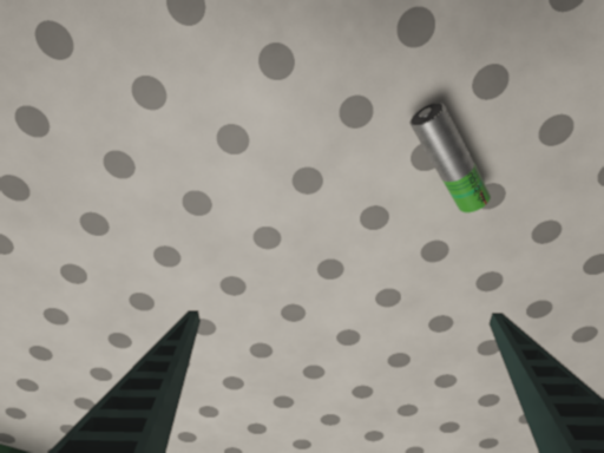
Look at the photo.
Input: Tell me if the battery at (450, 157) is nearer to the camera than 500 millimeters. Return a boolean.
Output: true
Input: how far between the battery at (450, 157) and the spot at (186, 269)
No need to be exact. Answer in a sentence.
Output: It comes to 202 millimeters.
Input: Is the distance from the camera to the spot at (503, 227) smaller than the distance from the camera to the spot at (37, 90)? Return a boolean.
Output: false
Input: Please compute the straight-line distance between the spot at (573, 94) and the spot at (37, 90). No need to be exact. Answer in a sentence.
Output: It's about 310 millimeters.
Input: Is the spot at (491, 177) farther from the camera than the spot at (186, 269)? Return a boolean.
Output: false
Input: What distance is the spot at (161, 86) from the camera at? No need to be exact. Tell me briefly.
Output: Roughly 250 millimeters.
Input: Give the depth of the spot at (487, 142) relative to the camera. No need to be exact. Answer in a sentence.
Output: I'd estimate 267 millimeters.
